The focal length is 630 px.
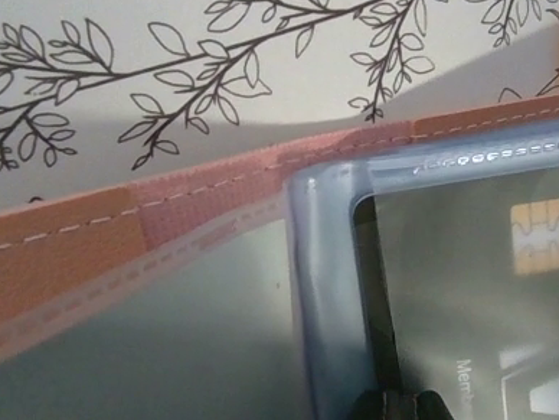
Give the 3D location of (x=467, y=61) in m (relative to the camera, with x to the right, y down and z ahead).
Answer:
(0.030, -0.023, 0.094)

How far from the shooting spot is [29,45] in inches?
2.96

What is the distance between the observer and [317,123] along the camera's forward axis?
0.289ft

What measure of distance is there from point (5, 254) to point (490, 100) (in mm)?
72

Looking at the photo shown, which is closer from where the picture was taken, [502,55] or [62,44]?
[62,44]

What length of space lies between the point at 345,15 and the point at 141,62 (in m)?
0.028

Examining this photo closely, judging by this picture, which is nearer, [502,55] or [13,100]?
[13,100]

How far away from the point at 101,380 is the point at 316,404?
0.030 m

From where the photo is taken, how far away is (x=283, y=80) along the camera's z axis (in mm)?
85

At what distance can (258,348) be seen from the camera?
8.9cm

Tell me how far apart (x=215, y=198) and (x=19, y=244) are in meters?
0.023

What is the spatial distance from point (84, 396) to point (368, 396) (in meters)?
0.036

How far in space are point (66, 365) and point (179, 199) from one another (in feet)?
0.079

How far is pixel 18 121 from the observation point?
0.076 meters

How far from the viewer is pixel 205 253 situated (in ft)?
0.278

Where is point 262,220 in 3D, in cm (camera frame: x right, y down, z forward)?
(-0.2, 0.1, 8.7)

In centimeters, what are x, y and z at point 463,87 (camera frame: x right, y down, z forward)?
(2.9, -1.9, 9.5)

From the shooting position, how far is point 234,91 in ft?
0.274

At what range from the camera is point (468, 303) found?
0.089 meters

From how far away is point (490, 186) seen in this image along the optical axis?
85 millimetres
